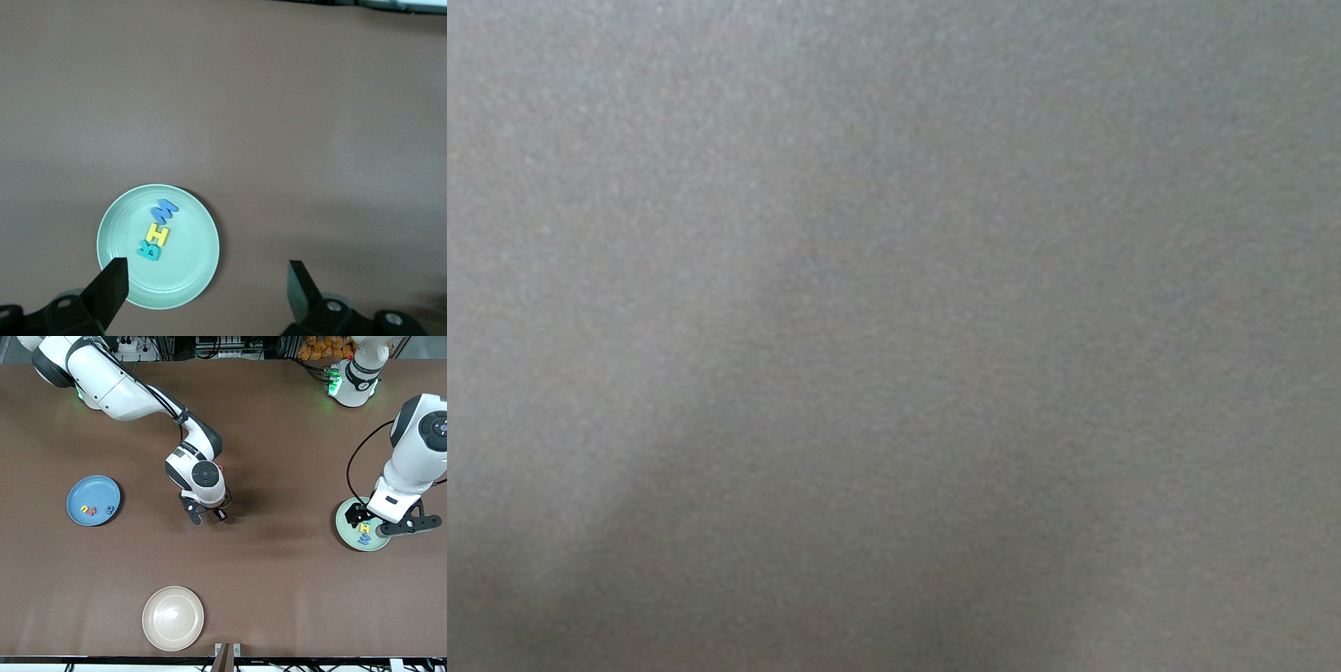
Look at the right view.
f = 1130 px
<question>For this image, determine the depth of the spot at pixel (901,567). Report lengths in millimetres.</question>
<answer>about 148 millimetres</answer>
<question>For this image, determine the depth of the spot at pixel (1187,468). Report lengths in millimetres.</question>
<answer>about 154 millimetres</answer>
<question>For this image, determine the depth of the spot at pixel (761,419). Report lengths in millimetres.</question>
<answer>about 144 millimetres</answer>
<question>For this image, determine the depth of the spot at pixel (694,150). Report lengths in millimetres.</question>
<answer>about 140 millimetres</answer>
<question>For this image, determine the depth of the spot at pixel (1155,24). Report lengths in millimetres.</question>
<answer>about 149 millimetres</answer>
<question>For this image, determine the depth of the spot at pixel (1033,398). Report lengths in millimetres.</question>
<answer>about 150 millimetres</answer>
<question>Need depth of the spot at pixel (1289,35) from the camera. Report lengths in millimetres.</question>
<answer>about 152 millimetres</answer>
